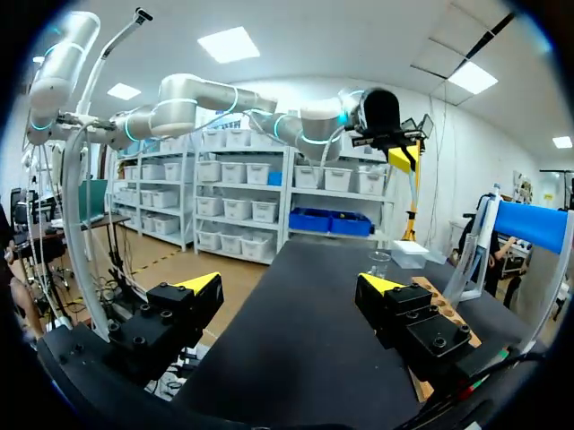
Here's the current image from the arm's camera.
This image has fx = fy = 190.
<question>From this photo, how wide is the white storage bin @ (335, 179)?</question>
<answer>about 251 mm</answer>
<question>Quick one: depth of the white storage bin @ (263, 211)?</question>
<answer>about 2111 mm</answer>
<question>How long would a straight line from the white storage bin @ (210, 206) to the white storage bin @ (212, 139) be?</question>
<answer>about 836 mm</answer>
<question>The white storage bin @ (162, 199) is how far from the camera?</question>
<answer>about 2377 mm</answer>
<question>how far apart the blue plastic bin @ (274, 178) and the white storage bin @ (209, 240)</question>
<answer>about 1124 mm</answer>
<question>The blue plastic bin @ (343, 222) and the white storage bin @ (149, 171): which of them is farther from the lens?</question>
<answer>the white storage bin</answer>
